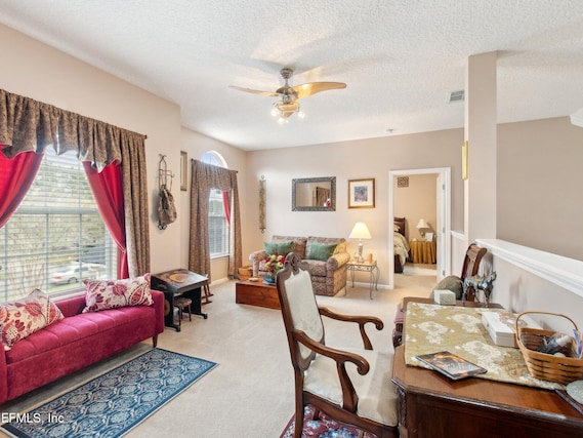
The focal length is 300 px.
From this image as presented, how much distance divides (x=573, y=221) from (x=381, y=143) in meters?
2.90

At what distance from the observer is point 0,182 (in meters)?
2.18

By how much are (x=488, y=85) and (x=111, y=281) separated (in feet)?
12.7

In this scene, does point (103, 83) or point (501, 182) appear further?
point (501, 182)

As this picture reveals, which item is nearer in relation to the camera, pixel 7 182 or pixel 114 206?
pixel 7 182

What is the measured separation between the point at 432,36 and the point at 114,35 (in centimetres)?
256

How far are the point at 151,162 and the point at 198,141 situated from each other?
174 cm

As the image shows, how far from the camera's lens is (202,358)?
2.70 meters

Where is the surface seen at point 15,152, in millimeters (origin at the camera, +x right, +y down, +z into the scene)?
(-2135, -515, 2193)

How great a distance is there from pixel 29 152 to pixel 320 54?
259cm

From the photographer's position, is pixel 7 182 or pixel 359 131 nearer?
pixel 7 182

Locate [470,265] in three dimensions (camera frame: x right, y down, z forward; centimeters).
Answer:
(145, 38, 247)

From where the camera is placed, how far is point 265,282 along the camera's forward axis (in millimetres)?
4366

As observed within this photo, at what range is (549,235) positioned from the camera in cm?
438

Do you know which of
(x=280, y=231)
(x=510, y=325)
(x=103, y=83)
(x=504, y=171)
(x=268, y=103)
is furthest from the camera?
(x=280, y=231)

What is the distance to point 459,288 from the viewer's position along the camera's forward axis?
2420 millimetres

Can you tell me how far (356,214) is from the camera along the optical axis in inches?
223

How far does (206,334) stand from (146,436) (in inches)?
58.3

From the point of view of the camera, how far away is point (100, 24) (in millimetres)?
2198

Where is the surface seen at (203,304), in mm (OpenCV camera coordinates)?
(-1295, 1243, 4266)

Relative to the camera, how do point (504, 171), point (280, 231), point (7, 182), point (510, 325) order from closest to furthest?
point (510, 325), point (7, 182), point (504, 171), point (280, 231)

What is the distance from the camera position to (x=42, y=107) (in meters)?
2.37

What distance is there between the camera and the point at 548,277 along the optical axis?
1443mm
